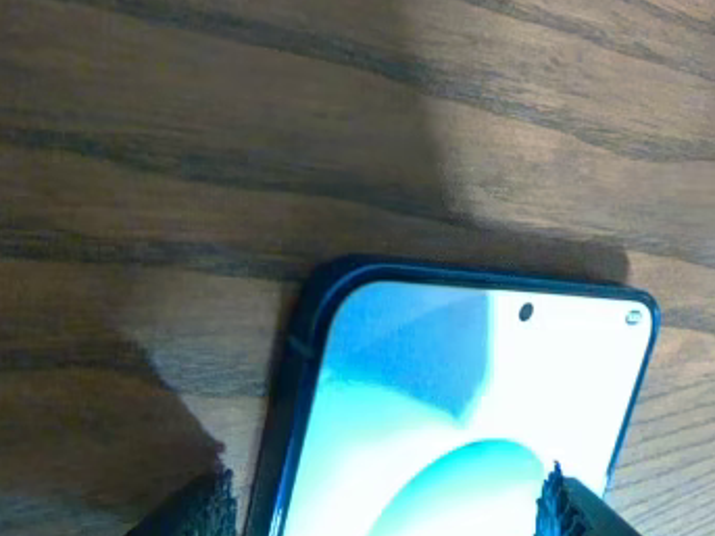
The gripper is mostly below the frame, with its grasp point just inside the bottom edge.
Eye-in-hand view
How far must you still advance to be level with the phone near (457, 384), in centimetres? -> Around 1.7cm.
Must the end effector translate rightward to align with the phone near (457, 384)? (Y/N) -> Y.
